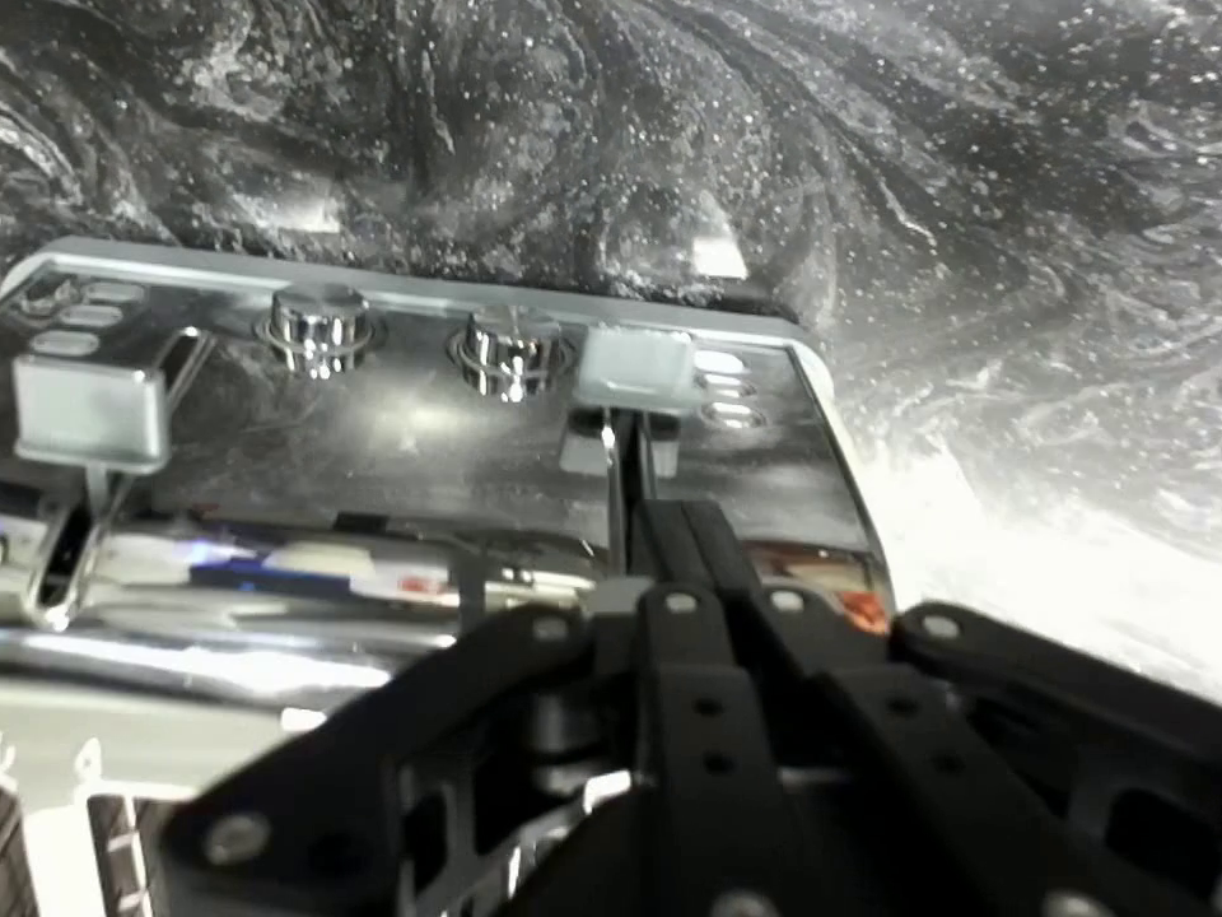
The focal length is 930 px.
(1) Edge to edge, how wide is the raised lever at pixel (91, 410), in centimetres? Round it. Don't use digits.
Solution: Three centimetres
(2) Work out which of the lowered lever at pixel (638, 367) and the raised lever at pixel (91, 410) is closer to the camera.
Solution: The raised lever
